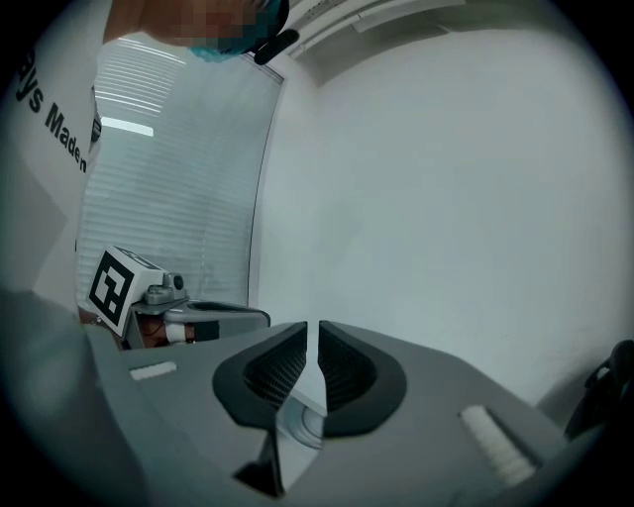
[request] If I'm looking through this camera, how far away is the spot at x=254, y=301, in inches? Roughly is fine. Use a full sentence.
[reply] The distance between the lens and the spot at x=254, y=301 is 23 in.
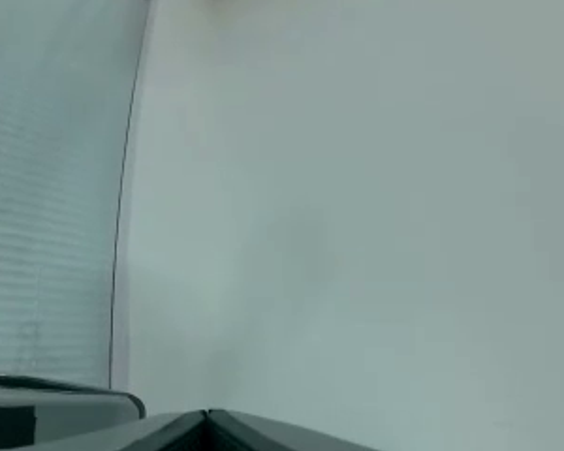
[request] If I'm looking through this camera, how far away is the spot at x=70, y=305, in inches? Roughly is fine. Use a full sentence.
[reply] The distance between the lens and the spot at x=70, y=305 is 20 in.
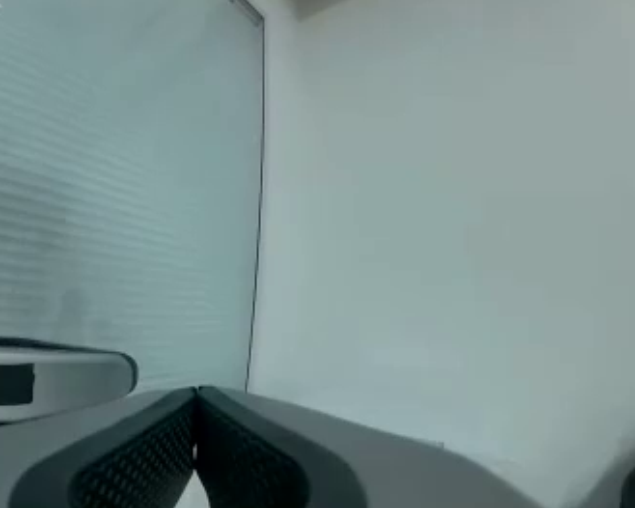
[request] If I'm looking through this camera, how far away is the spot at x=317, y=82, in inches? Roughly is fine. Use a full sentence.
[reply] The distance between the lens and the spot at x=317, y=82 is 54 in.
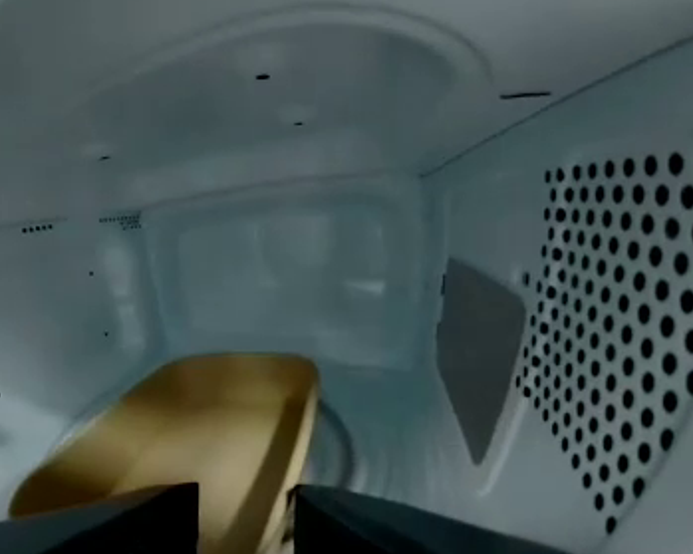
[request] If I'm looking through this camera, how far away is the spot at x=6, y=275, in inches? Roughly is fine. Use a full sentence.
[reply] The distance between the lens and the spot at x=6, y=275 is 5 in.
